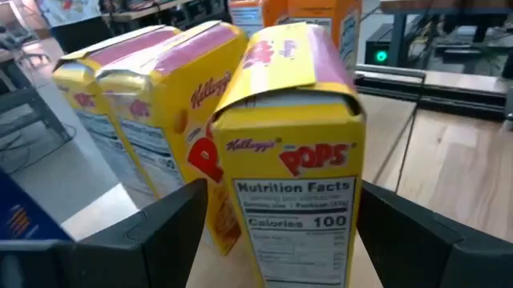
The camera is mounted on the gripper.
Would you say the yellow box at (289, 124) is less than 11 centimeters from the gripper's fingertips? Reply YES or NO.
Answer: YES
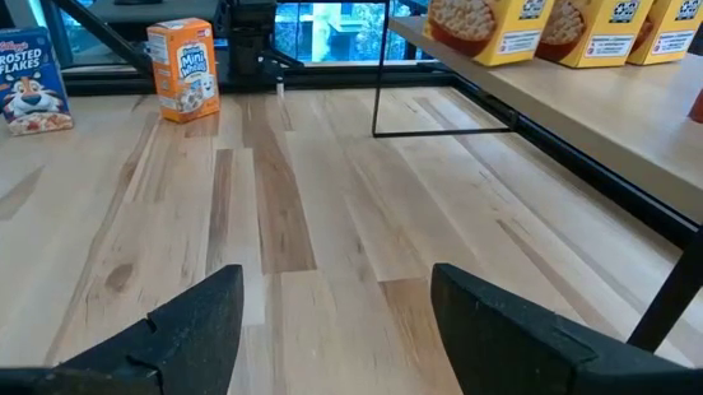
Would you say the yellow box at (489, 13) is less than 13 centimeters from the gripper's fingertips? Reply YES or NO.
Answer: NO
